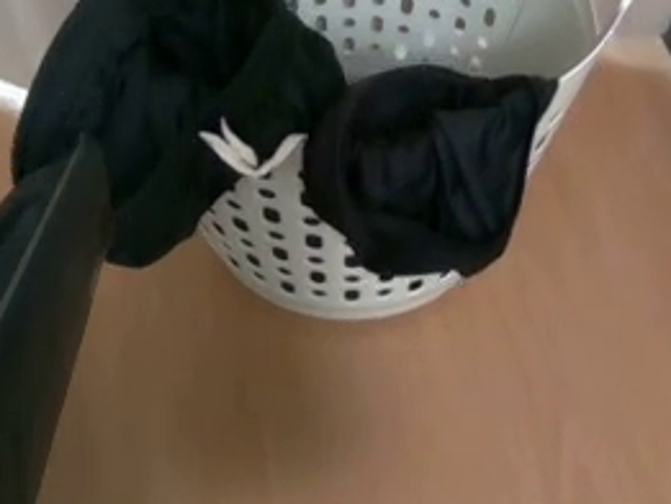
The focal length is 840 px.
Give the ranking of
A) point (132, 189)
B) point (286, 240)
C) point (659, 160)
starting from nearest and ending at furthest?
1. point (132, 189)
2. point (286, 240)
3. point (659, 160)

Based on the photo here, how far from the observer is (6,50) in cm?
94.0

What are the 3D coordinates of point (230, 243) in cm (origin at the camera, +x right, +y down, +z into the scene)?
(-9.6, -0.9, 77.6)

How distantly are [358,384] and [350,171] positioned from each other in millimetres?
325

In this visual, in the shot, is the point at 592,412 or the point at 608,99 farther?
the point at 608,99

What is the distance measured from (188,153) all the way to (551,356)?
46.8 centimetres

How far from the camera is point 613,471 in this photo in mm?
783

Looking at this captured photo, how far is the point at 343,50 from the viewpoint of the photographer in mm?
967

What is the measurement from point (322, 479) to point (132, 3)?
45.0 centimetres

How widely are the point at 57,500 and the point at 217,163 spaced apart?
400mm

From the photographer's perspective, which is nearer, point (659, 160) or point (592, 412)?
point (592, 412)

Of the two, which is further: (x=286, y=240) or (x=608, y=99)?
(x=608, y=99)

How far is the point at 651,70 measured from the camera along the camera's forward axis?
1.054 metres

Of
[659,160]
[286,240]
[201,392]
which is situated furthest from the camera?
[659,160]

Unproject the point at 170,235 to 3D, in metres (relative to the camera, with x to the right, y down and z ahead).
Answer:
(-0.108, -0.011, 0.561)

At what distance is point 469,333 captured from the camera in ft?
2.827

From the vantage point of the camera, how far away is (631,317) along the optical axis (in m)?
0.868

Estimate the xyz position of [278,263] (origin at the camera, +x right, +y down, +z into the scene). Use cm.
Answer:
(-4.9, 1.0, 75.4)

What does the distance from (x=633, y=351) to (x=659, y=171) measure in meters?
0.244

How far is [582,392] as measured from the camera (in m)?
0.824

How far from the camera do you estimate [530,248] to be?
0.914 m

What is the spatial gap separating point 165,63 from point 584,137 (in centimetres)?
58.4

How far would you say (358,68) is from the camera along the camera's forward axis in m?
0.981
